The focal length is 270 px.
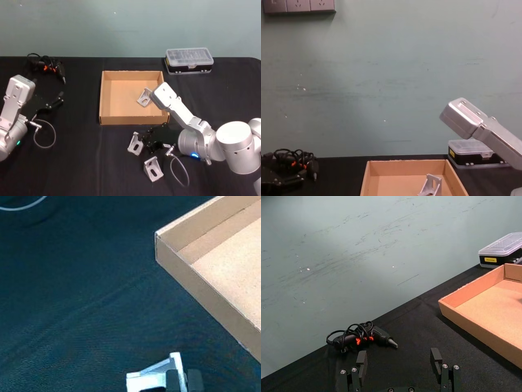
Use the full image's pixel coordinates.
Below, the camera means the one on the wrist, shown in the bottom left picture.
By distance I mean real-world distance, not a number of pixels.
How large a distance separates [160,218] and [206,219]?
0.190 ft

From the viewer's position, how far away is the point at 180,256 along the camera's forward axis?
22.8 centimetres

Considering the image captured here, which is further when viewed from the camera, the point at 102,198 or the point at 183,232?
the point at 102,198

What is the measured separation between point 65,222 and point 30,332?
131 millimetres

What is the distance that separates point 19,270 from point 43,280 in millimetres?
29

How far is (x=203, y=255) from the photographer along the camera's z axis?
0.271 meters

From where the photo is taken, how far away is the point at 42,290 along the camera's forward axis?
26.4 cm

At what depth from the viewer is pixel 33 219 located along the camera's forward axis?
0.314 meters

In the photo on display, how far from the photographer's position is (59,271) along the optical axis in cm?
27.4

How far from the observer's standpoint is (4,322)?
0.817ft

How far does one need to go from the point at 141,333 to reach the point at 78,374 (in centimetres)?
5.9

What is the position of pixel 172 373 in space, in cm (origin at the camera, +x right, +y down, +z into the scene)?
(2.4, 4.4, 15.2)

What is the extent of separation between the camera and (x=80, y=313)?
24.8cm

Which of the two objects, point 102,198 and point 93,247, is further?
point 102,198

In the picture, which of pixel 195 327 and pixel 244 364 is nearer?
pixel 244 364

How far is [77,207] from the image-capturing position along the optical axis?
0.321 metres

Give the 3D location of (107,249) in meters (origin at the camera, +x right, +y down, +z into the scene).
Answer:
(-0.023, -0.047, 0.285)

